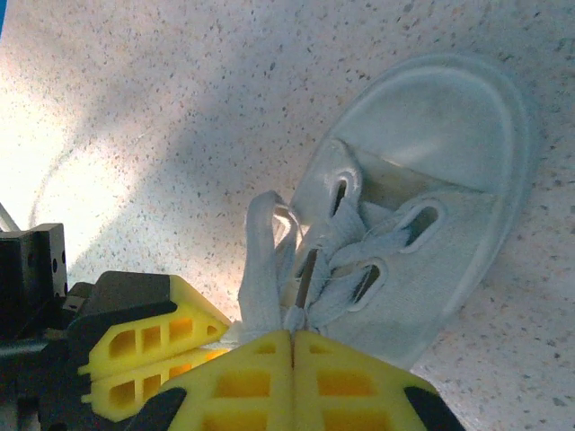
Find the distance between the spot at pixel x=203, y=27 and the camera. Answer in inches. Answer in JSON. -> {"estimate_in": 10.0}
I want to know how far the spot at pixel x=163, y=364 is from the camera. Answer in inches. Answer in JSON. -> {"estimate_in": 5.7}
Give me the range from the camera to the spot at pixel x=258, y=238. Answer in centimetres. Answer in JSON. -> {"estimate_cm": 14.4}
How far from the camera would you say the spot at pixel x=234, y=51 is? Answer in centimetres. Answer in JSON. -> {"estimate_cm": 24.1}
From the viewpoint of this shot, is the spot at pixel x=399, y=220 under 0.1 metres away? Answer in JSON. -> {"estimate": false}
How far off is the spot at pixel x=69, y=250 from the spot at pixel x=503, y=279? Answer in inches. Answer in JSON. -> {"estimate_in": 15.2}
